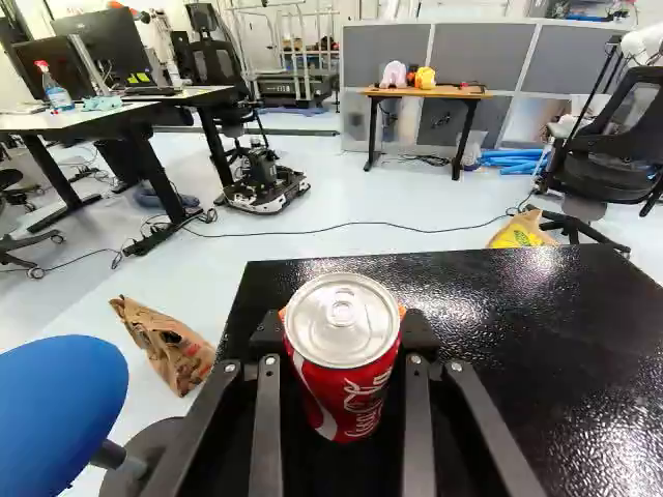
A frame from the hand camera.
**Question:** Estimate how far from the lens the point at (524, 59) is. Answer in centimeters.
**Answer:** Depth: 215.2 cm.

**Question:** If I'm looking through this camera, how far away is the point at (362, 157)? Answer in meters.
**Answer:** Somewhere near 2.927 m.

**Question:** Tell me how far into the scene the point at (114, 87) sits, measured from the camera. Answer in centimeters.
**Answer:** 140.1 cm from the camera.

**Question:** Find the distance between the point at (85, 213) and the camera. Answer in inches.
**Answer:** That's 81.0 in.

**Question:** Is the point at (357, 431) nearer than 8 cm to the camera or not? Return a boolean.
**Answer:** false

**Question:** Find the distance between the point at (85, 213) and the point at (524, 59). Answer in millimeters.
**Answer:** approx 4066 mm

